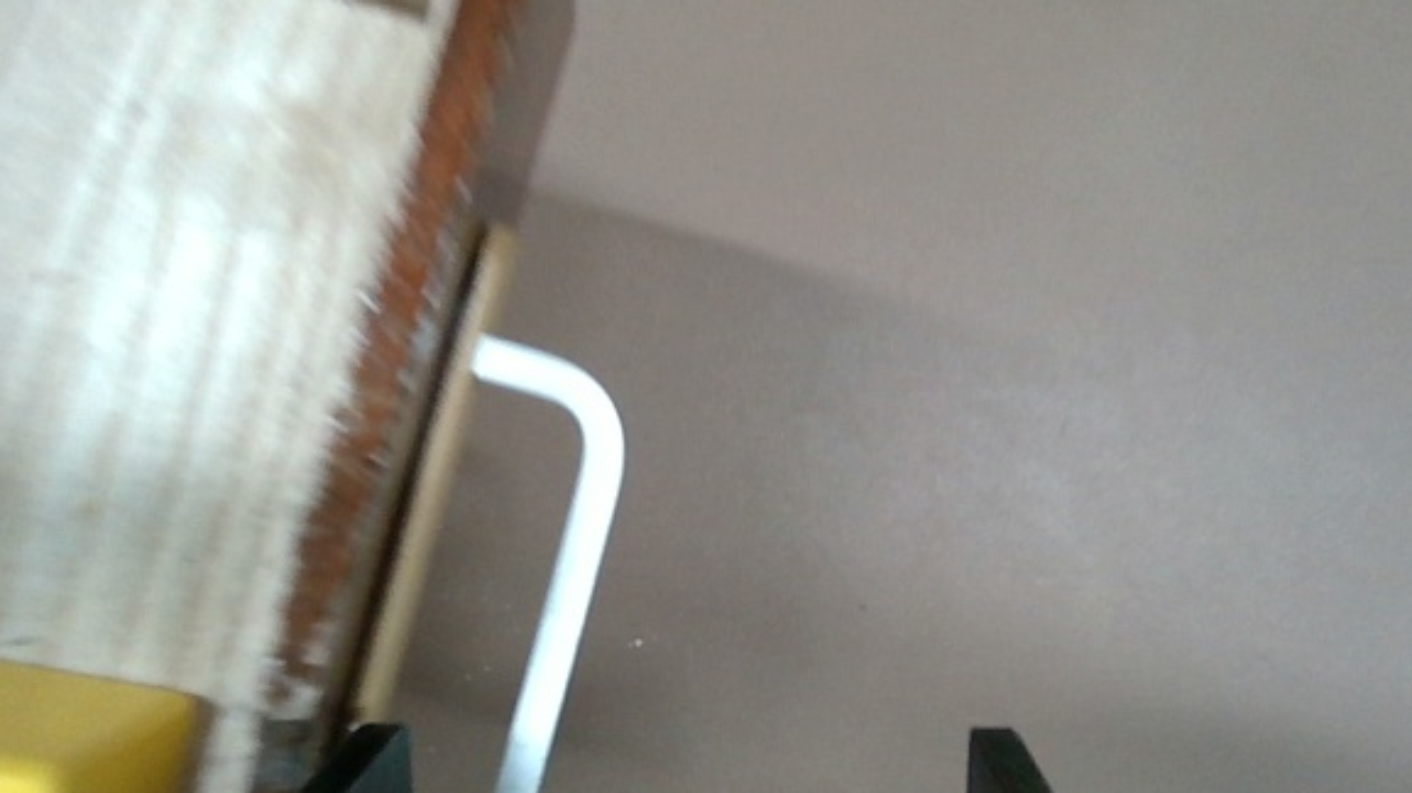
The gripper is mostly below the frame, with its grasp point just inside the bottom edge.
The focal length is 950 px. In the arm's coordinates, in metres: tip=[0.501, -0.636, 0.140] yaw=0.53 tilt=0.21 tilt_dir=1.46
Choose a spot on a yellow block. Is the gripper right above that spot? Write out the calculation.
Yellow block: at (74, 762)
Where the gripper would land: (661, 646)
Offset right in the picture ≈ -0.094 m
Offset up in the picture ≈ 0.010 m, ignoring height (the point only appears below the landing spot because of the viewpoint)
Picture right, in the arm's axes = (cos(yaw), sin(yaw)) = (cos(0.53), sin(0.53)) = (0.863, 0.506)
Picture up, in the arm's axes = (-sin(yaw), cos(yaw)) = (-0.506, 0.863)
Move = offset right · picture right + offset up · picture up = -0.094 · (0.863, 0.506) + 0.010 · (-0.506, 0.863) = (-0.086, -0.039) m
New position = tip + move = (0.501, -0.636) + (-0.086, -0.039) = (0.415, -0.675) m
Distance to move = √((-0.086)² + (-0.039)²) = 0.094 m
Lined up (within 0.02 m)? 0.094 ≥ 0.02, so no
